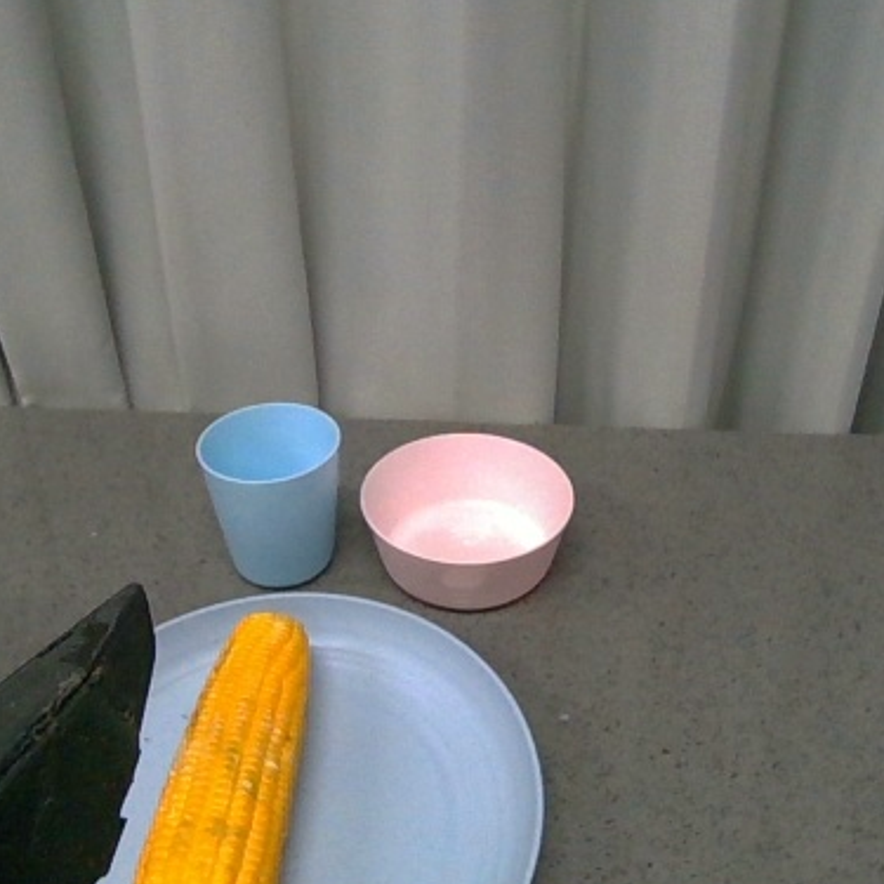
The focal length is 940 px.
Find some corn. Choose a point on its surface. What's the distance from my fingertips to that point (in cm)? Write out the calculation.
Where the fingertips would meet: at (516, 609), depth ≈ 10.0 cm
Corn: at (225, 776), depth ≈ 36.2 cm
Forward = object depth - fingertip depth = 36.2 - 10.0 = 26.2 cm
Right of the fingertips ≈ -9.2 cm
Down from the fingertips ≈ 12.4 cm
Total distance = √(forward² + right² + down²) = √(26.2² + (-9.2)² + 12.4²) = 30.4 cm
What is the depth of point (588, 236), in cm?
63.9
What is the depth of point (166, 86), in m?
0.553
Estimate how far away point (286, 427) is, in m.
0.545
